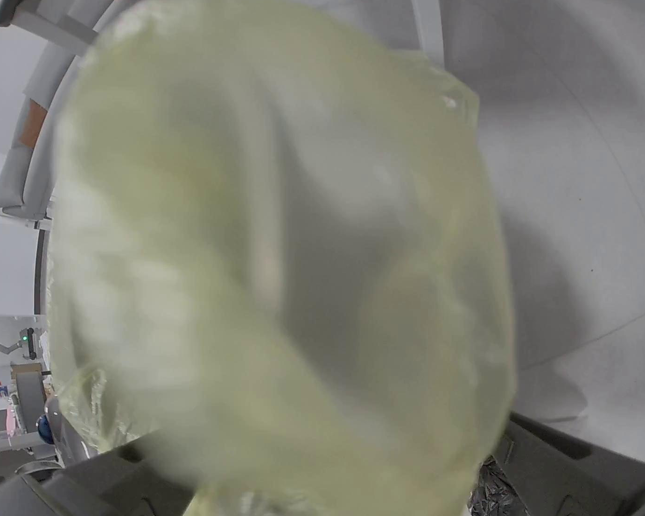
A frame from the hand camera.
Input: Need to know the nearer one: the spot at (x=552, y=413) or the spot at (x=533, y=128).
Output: the spot at (x=552, y=413)
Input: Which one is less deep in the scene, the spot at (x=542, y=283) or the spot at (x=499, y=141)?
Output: the spot at (x=542, y=283)
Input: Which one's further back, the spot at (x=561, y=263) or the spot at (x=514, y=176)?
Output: the spot at (x=514, y=176)
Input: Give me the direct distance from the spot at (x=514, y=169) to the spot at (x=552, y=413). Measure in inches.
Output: 11.7 in
